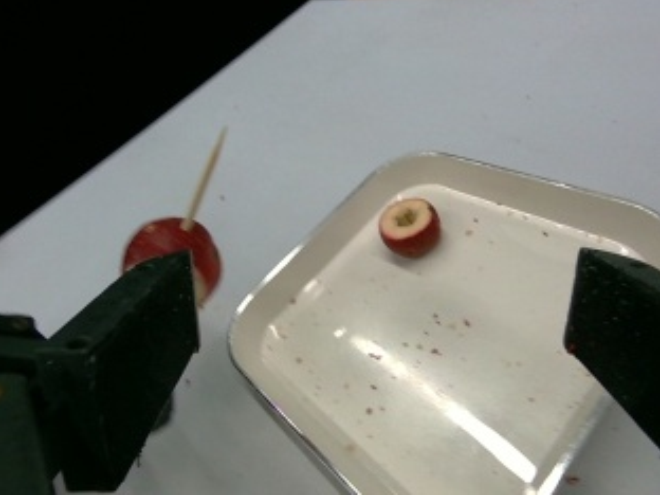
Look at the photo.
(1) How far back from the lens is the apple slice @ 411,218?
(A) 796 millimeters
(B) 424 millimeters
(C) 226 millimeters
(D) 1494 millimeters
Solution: C
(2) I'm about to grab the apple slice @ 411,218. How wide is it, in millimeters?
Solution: 28 millimeters
